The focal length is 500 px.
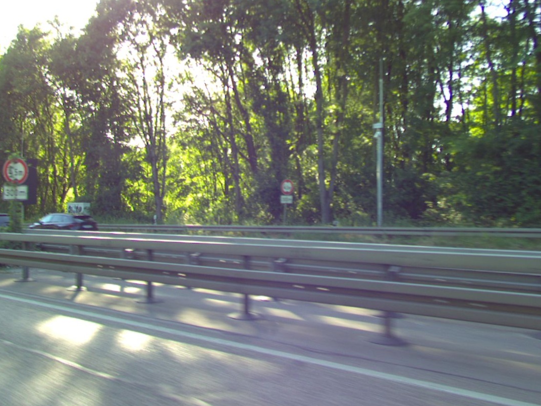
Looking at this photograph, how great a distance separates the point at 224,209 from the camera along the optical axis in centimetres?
3653

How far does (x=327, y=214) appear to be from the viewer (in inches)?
1118

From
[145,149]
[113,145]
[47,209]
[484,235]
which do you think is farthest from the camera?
[47,209]

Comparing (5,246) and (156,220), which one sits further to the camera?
(156,220)

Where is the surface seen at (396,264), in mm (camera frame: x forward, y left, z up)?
(5765, -1366, -661)

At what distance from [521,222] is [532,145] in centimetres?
325

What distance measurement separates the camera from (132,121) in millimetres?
42189

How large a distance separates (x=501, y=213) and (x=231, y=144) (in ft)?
69.1

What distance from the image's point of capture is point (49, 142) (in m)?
42.9

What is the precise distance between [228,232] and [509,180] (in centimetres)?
1288

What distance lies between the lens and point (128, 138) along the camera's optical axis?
46800 mm

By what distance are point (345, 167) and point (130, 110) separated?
67.1ft

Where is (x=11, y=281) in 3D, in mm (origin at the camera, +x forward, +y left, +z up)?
(10735, 5845, -1712)

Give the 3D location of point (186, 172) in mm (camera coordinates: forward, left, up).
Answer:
(47830, 8112, 2881)

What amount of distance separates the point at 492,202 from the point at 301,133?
55.2 ft

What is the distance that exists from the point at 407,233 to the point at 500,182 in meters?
4.42

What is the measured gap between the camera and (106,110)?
42789mm

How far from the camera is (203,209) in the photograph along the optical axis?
128ft

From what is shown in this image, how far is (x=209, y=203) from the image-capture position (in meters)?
39.4

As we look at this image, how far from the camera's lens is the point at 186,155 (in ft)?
136

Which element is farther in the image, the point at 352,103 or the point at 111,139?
the point at 111,139

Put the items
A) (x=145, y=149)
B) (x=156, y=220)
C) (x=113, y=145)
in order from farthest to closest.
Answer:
(x=145, y=149)
(x=113, y=145)
(x=156, y=220)
